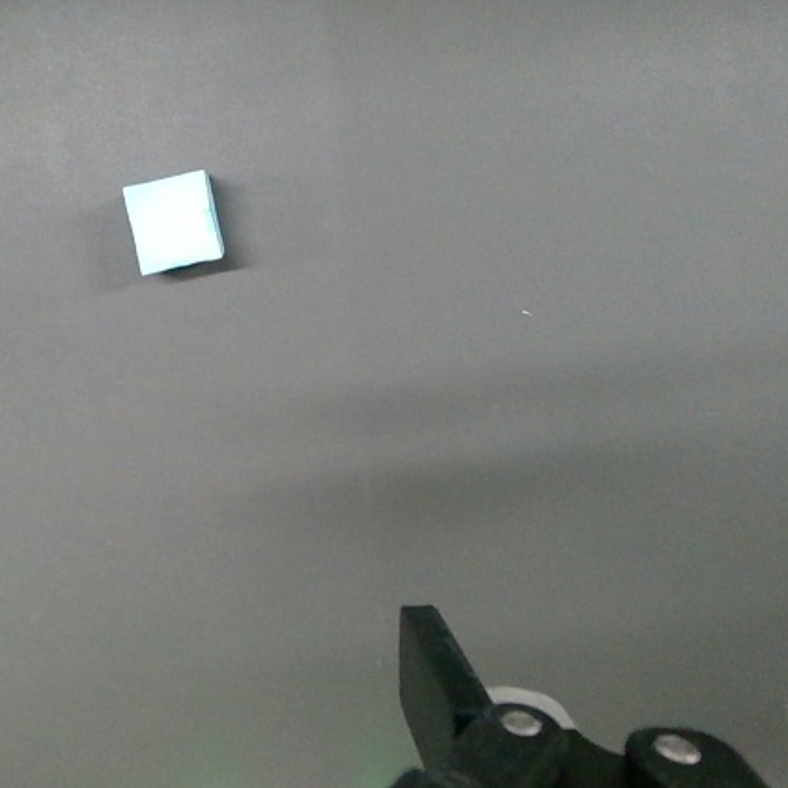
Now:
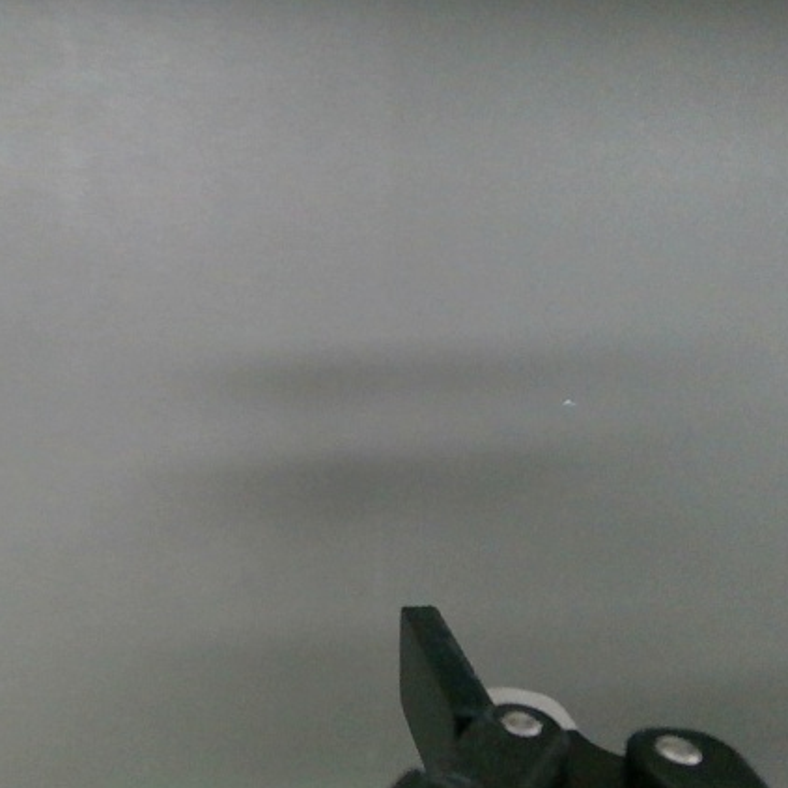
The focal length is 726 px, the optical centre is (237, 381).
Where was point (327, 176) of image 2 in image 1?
[279, 124]
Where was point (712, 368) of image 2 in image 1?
[659, 267]
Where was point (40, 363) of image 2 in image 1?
[42, 317]
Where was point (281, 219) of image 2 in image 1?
[241, 167]
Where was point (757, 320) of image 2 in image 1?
[696, 217]
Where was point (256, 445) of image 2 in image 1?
[241, 375]
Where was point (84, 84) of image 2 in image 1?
[58, 67]
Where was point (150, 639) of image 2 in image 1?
[164, 564]
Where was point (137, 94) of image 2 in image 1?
[104, 70]
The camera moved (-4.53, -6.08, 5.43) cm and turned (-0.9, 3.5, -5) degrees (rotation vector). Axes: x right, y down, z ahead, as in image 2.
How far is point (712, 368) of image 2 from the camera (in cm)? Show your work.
Same point in image 1: (659, 267)
Lens distortion: small
Corrected for the turn = (659, 267) rotated by (0.9, -3.5, 5) degrees = (611, 293)
Parallax in x = 611 - 712 = -101 px
Pixels from centre = 611 - 237 = 374 px
Depth = (focal length * move right - pixels from centre * move ahead) / parallax = (726 * (-4.53) - 374 * 5.43) / (-101) = (-3288.78 - 2030.82) / (-101) = -5319.6 / (-101) = 52.7 cm
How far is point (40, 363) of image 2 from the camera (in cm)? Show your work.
Same point in image 1: (42, 317)
Lens distortion: small
Corrected for the turn = (42, 317) rotated by (0.9, -3.5, 5) degrees = (0, 285)
Parallax in y = 285 - 363 = -78 px
Pixels from centre = 285 - 381 = -96 px
Depth = (focal length * move down - pixels from centre * move ahead) / parallax = (726 * (-6.08) - (-96) * 5.43) / (-78) = (-4414.08 - (-521.28)) / (-78) = -3892.8 / (-78) = 49.9 cm
